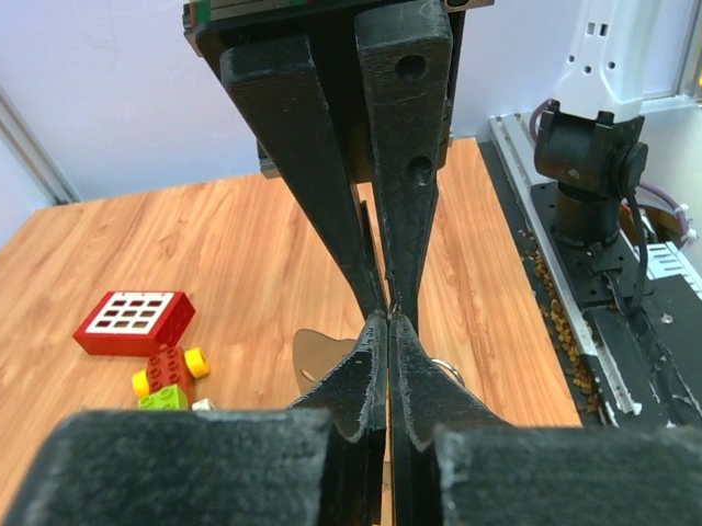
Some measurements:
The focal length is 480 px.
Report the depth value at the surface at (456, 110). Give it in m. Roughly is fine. Approximately 0.73 m.
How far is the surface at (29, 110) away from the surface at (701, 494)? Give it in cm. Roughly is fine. Approximately 92 cm.
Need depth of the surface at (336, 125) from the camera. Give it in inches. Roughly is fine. Approximately 5 in.
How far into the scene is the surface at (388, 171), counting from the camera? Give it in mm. Approximately 137 mm.
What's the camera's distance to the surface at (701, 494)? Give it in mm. Approximately 29 mm.
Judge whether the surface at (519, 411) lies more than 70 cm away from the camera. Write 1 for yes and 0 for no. 0
